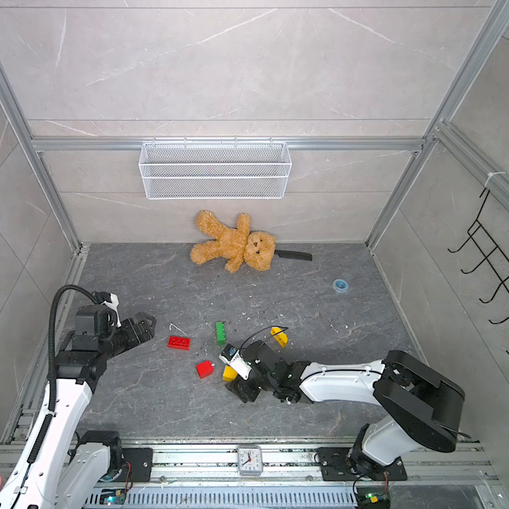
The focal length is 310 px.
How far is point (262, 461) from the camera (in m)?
0.740
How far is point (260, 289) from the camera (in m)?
1.098
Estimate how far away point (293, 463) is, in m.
0.763
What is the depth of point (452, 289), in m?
0.882
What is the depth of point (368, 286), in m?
1.110
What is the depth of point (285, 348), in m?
0.954
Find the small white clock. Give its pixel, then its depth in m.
(250, 459), 0.747 m
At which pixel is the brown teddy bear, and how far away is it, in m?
(239, 245), 1.134 m
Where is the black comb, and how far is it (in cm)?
(296, 255), 119.6 cm
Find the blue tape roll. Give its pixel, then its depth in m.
(340, 286), 1.103 m
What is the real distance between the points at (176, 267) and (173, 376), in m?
0.414
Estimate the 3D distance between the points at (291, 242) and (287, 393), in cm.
73.3
